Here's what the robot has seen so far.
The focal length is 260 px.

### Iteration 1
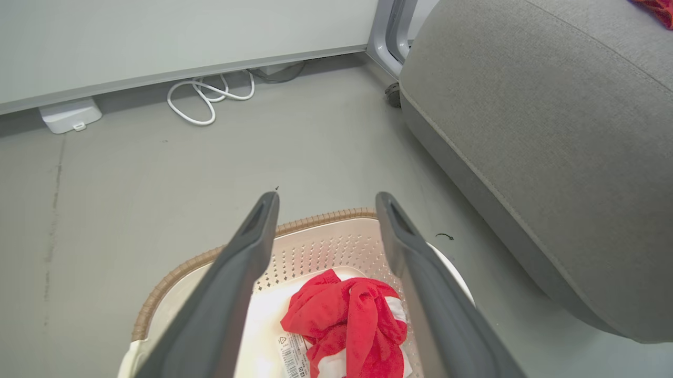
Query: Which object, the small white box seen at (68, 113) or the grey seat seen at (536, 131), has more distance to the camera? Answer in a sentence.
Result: Between the grey seat seen at (536, 131) and the small white box seen at (68, 113), the one that lies farther from the camera is the small white box.
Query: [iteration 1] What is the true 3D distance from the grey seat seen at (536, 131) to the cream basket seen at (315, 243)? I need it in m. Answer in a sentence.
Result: The 3D distance between the grey seat seen at (536, 131) and the cream basket seen at (315, 243) comes to 0.311 m.

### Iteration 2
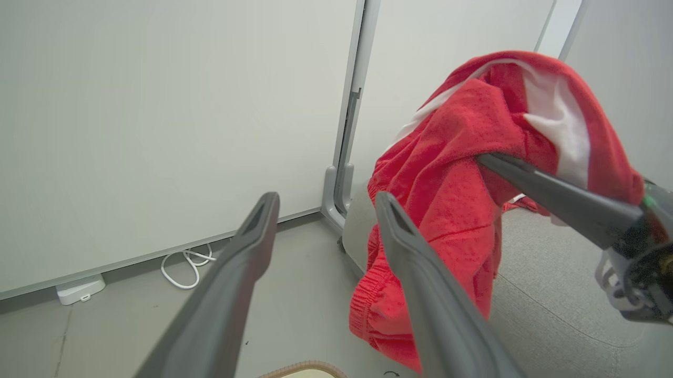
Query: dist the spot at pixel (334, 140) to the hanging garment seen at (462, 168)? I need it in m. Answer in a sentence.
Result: The real-world distance between the spot at pixel (334, 140) and the hanging garment seen at (462, 168) is approximately 0.690 m.

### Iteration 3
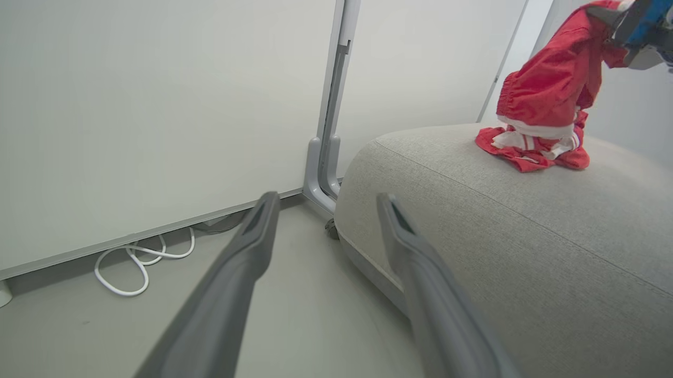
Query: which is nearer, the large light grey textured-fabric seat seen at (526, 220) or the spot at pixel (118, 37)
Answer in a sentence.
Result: Comparing the large light grey textured-fabric seat seen at (526, 220) with the spot at pixel (118, 37), the nearer to the camera is the large light grey textured-fabric seat seen at (526, 220).
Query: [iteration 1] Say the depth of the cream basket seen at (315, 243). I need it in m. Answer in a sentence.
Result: Along the camera's viewing axis, the cream basket seen at (315, 243) is 0.318 m out.
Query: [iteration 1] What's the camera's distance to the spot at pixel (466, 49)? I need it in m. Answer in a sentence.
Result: Looking through the camera, the spot at pixel (466, 49) is about 0.377 m away.
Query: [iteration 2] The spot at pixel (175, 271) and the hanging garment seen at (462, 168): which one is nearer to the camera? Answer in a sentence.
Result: The spot at pixel (175, 271) and the hanging garment seen at (462, 168) differ in depth, and the closer of them is the hanging garment seen at (462, 168).
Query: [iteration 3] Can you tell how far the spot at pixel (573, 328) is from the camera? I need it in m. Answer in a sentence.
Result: From where the picture was taken, the spot at pixel (573, 328) is about 0.267 m away.
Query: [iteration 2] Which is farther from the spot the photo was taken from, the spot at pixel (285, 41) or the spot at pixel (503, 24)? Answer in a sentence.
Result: From the camera's viewpoint, the farther of the spot at pixel (285, 41) and the spot at pixel (503, 24) is the spot at pixel (503, 24).
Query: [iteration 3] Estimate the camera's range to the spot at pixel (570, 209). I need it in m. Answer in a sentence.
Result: Along the camera's viewing axis, the spot at pixel (570, 209) is 0.312 m out.
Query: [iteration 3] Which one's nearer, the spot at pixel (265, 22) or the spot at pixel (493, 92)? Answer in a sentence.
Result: Between the spot at pixel (265, 22) and the spot at pixel (493, 92), the one closer to the camera is the spot at pixel (265, 22).
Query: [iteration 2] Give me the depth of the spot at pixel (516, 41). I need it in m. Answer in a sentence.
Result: The spot at pixel (516, 41) is at a depth of 1.084 m.
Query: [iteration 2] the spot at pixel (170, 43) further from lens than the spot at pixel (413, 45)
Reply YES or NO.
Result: NO
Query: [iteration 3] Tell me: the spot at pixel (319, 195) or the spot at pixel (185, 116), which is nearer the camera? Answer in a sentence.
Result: Depth-wise, of the spot at pixel (319, 195) and the spot at pixel (185, 116), the nearer is the spot at pixel (185, 116).
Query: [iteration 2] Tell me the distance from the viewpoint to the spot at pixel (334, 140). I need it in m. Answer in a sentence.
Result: In camera coordinates, the spot at pixel (334, 140) has a depth of 0.827 m.
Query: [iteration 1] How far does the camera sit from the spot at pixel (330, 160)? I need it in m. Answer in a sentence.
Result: The range from the camera to the spot at pixel (330, 160) is 0.541 m.
